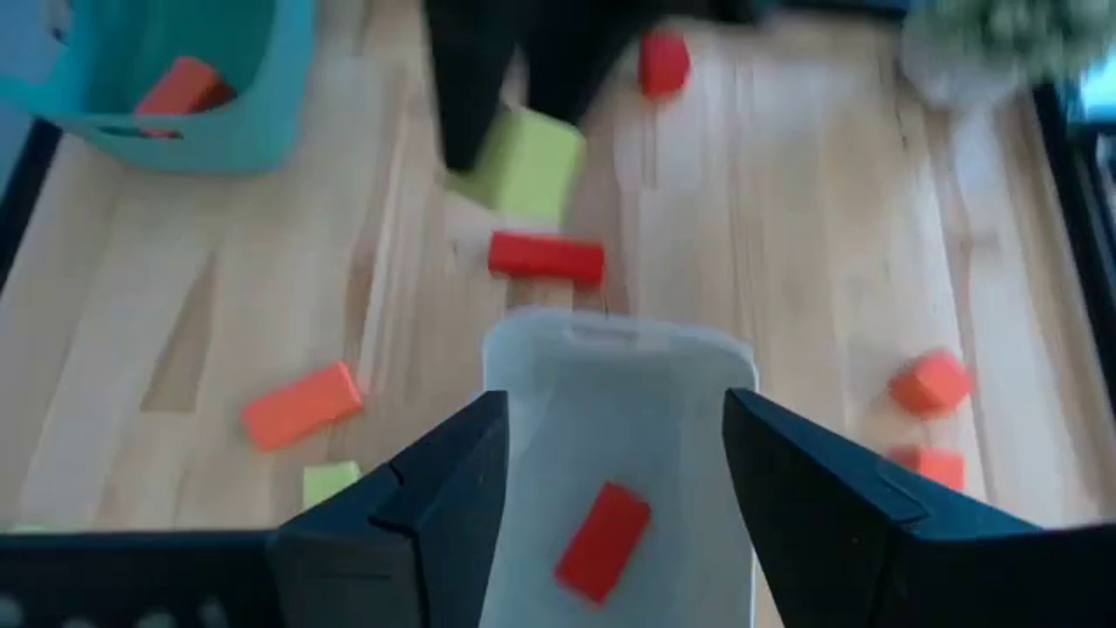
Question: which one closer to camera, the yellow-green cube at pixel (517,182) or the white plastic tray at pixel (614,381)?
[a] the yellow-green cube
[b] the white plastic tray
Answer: [a]

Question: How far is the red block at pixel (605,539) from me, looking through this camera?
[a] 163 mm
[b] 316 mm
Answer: [b]

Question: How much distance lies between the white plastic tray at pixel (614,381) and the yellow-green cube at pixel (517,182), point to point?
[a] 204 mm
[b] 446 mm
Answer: [a]

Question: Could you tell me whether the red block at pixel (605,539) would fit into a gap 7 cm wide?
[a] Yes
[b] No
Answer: [a]

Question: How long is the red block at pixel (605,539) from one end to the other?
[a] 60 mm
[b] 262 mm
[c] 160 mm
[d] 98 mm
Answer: [a]

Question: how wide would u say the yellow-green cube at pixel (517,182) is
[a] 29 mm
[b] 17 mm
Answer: [a]

